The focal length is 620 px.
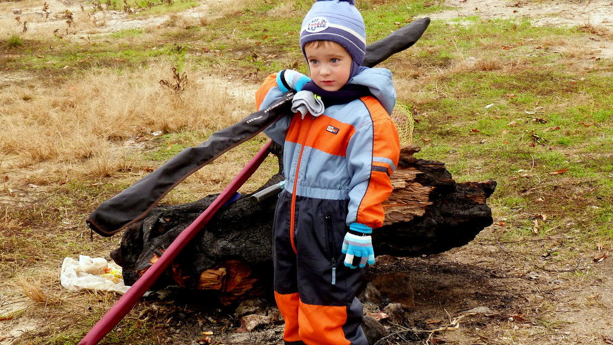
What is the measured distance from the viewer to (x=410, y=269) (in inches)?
162

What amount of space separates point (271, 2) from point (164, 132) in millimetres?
7259

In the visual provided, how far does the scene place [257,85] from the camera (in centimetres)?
862

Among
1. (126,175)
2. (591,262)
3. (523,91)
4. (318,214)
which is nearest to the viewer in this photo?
(318,214)

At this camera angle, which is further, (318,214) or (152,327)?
(152,327)

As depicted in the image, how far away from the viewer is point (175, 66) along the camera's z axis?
936 cm

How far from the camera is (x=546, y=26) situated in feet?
32.1

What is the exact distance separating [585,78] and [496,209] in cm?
362

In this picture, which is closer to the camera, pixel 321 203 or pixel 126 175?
pixel 321 203

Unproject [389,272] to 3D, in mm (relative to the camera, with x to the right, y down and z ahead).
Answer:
(533, 644, 3975)

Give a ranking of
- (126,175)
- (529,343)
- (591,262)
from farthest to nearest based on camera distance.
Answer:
(126,175) > (591,262) > (529,343)

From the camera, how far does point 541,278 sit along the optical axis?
152 inches

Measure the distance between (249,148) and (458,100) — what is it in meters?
2.68

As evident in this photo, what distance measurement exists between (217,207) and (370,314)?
107 cm

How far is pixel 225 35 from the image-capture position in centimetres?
1151

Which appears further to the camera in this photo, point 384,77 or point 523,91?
point 523,91

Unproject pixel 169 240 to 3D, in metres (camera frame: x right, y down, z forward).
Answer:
(-0.81, 0.40, 3.65)

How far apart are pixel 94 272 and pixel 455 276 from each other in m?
2.36

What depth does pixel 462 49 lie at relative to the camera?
916 cm

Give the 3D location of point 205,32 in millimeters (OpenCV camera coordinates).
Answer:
(-1956, -2722, 11829)

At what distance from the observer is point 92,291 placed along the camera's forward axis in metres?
3.82

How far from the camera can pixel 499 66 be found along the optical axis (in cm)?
828

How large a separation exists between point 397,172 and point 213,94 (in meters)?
4.38
